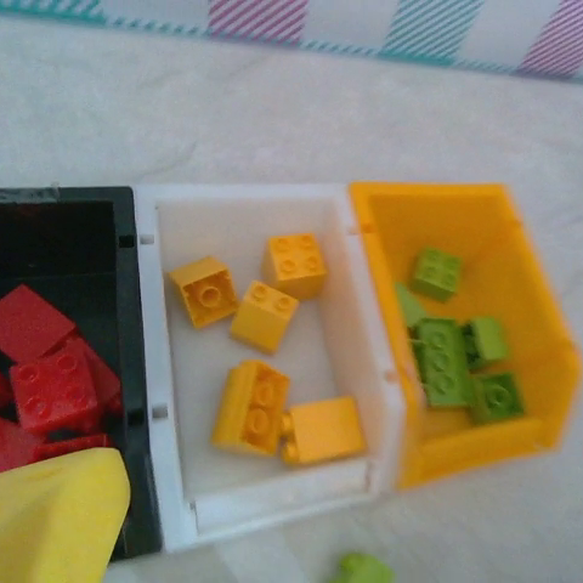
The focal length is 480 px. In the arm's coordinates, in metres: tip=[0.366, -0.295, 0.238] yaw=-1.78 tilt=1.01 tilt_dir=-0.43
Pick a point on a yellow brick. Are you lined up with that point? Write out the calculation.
Yellow brick: at (248, 425)
Where the gripper would land if it went straight down: (248, 528)
Gap right in the image ≈ -0.006 m
Gap up in the image ≈ 0.051 m
Image right, in the arm's axes = (cos(yaw), sin(yaw)) = (cos(-1.78), sin(-1.78)) = (-0.208, -0.978)
Image up, in the arm's axes = (-sin(yaw), cos(yaw)) = (0.978, -0.208)
Move = gap right * image right + gap up * image up = -0.006 * (-0.208, -0.978) + 0.051 * (0.978, -0.208) = (0.051, -0.005) m
Goal = tip + move = (0.366, -0.295) + (0.051, -0.005) = (0.417, -0.300) m
Length of the move = sqrt(0.051^2 + (-0.005)^2) = 0.051 m
Lined up (within 0.02 m)? 0.051 >= 0.02, so no
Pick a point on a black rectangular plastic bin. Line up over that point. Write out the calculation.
Black rectangular plastic bin: at (61, 242)
Where the gripper would land if it went straight down: (248, 528)
Gap right in the image ≈ -0.121 m
Gap up in the image ≈ 0.141 m
Image right, in the arm's axes = (cos(yaw), sin(yaw)) = (cos(-1.78), sin(-1.78)) = (-0.208, -0.978)
Image up, in the arm's axes = (-sin(yaw), cos(yaw)) = (0.978, -0.208)
Move = gap right * image right + gap up * image up = -0.121 * (-0.208, -0.978) + 0.141 * (0.978, -0.208) = (0.163, 0.089) m
Goal = tip + move = (0.366, -0.295) + (0.163, 0.089) = (0.529, -0.206) m
Length of the move = sqrt(0.163^2 + 0.089^2) = 0.186 m
Lined up before the move (within 0.02 m)? 0.186 >= 0.02, so no
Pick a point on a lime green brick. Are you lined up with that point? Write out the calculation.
Lime green brick: at (436, 267)
Where the gripper would land if it went straight down: (248, 528)
Gap right in the image ≈ 0.120 m
Gap up in the image ≈ 0.178 m
Image right, in the arm's axes = (cos(yaw), sin(yaw)) = (cos(-1.78), sin(-1.78)) = (-0.208, -0.978)
Image up, in the arm's axes = (-sin(yaw), cos(yaw)) = (0.978, -0.208)
Move = gap right * image right + gap up * image up = 0.120 * (-0.208, -0.978) + 0.178 * (0.978, -0.208) = (0.149, -0.154) m
Goal = tip + move = (0.366, -0.295) + (0.149, -0.154) = (0.515, -0.449) m
Length of the move = sqrt(0.149^2 + (-0.154)^2) = 0.214 m
Lined up (within 0.02 m)? 0.214 >= 0.02, so no
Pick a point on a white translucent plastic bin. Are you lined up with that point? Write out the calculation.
White translucent plastic bin: at (218, 494)
Where the gripper would land if it went straight down: (248, 528)
Gap right in the image ≈ -0.017 m
Gap up in the image ≈ 0.014 m
Image right, in the arm's axes = (cos(yaw), sin(yaw)) = (cos(-1.78), sin(-1.78)) = (-0.208, -0.978)
Image up, in the arm's axes = (-sin(yaw), cos(yaw)) = (0.978, -0.208)
Move = gap right * image right + gap up * image up = -0.017 * (-0.208, -0.978) + 0.014 * (0.978, -0.208) = (0.017, 0.014) m
Goal = tip + move = (0.366, -0.295) + (0.017, 0.014) = (0.383, -0.281) m
Length of the move = sqrt(0.017^2 + 0.014^2) = 0.022 m
Lined up (within 0.02 m)? 0.022 >= 0.02, so no
